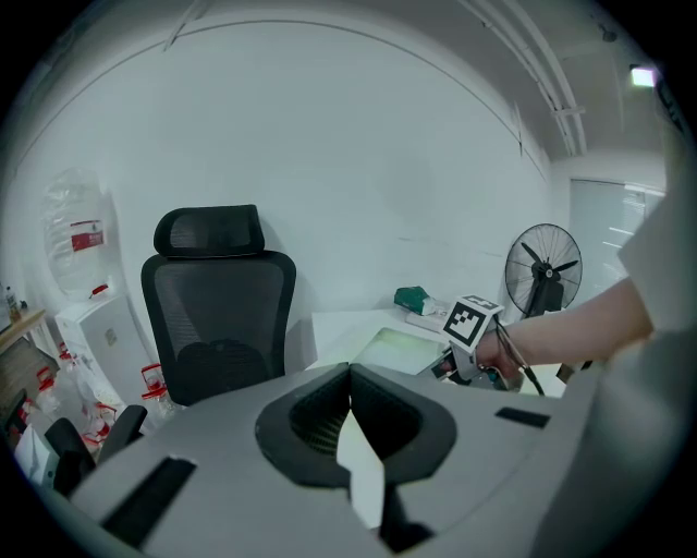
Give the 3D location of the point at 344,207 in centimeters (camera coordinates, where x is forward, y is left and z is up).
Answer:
(59.9, 1.4, 27.6)

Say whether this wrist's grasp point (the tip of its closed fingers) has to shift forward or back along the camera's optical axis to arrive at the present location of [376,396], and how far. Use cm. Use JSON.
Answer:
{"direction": "back", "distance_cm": 3.4}

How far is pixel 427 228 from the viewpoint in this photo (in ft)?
2.401

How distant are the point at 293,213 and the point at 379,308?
0.556m

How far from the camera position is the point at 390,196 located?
2.094ft

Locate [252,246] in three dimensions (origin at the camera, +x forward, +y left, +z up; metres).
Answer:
(0.447, 0.288, 0.098)

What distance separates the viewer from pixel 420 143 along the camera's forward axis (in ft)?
1.973

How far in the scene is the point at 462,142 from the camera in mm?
656

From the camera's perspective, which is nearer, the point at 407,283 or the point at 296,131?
the point at 296,131

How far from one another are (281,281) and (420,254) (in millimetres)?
634

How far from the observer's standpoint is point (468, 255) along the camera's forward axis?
86.7 cm

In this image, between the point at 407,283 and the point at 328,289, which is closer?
the point at 328,289

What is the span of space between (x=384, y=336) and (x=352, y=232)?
15.87 inches

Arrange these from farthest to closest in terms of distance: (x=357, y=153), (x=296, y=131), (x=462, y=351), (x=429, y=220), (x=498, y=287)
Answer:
(x=498, y=287) > (x=429, y=220) > (x=357, y=153) > (x=296, y=131) > (x=462, y=351)

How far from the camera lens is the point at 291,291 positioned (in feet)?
1.684

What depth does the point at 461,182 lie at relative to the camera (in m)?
0.722

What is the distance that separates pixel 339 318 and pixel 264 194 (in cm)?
53.7

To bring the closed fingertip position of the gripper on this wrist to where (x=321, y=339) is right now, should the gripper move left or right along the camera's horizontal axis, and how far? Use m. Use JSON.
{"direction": "left", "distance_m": 0.090}

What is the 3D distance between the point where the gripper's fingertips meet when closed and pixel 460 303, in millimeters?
203

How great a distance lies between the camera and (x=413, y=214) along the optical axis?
690 millimetres

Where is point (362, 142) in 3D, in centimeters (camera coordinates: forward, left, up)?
(53.9, -5.5, 54.5)

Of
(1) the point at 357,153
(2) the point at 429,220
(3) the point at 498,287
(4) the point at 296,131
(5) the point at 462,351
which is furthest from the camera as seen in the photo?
(3) the point at 498,287

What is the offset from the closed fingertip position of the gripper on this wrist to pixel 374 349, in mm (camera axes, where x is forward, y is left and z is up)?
(346, -67, -150)

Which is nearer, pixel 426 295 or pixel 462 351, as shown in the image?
pixel 462 351

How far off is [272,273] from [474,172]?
118.6 centimetres

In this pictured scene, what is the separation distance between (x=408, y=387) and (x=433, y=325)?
596mm

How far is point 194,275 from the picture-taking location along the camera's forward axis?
1.335ft
